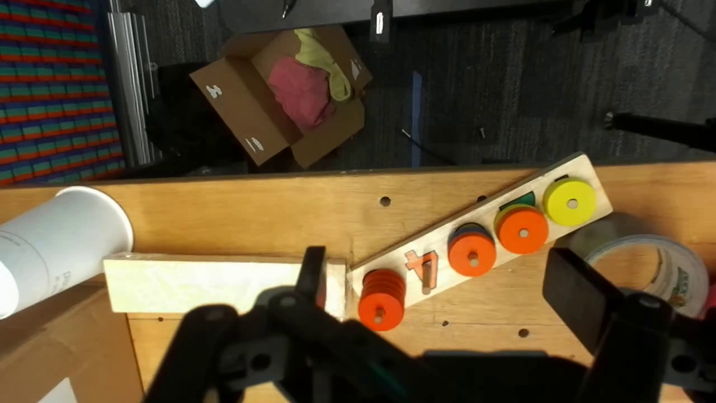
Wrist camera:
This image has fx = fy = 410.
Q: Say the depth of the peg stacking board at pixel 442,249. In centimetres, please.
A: 34.1 centimetres
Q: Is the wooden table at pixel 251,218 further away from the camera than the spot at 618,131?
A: no
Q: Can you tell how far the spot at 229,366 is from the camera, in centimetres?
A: 10.1 centimetres
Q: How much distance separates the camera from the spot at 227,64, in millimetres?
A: 1043 millimetres
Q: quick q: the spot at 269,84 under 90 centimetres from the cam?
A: no
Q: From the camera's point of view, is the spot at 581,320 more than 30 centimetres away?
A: no
